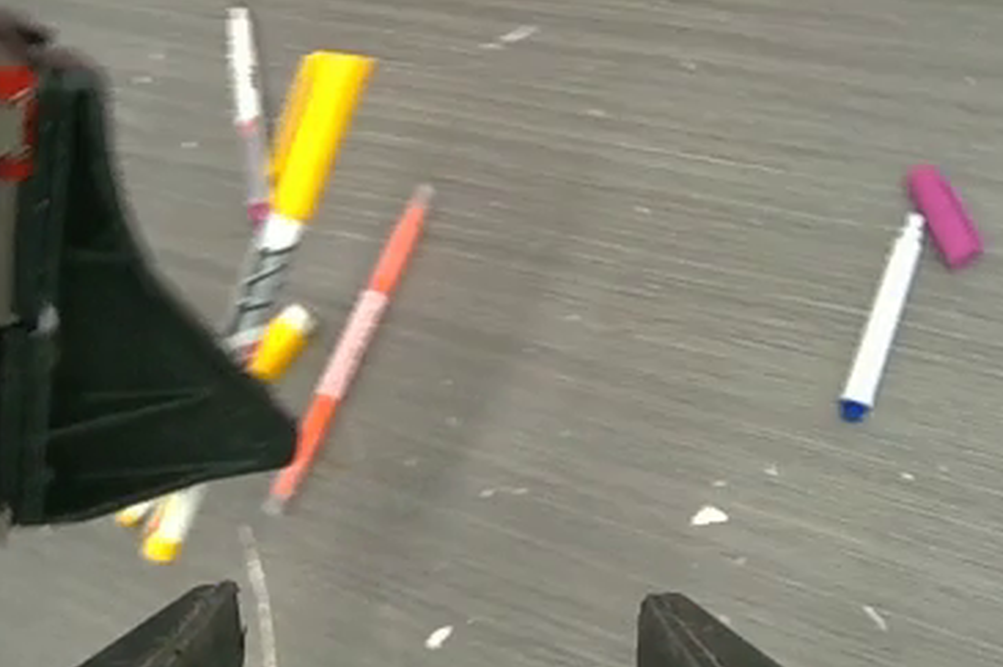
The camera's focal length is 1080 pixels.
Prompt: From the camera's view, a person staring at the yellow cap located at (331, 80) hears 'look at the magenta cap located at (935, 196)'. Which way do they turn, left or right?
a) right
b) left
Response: a

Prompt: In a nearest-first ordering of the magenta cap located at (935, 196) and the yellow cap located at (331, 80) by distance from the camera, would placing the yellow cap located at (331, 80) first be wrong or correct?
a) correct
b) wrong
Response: a

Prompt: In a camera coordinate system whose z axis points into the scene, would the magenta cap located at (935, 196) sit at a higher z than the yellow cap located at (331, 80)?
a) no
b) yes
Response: b

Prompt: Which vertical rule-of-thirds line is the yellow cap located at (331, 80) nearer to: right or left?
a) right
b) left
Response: b

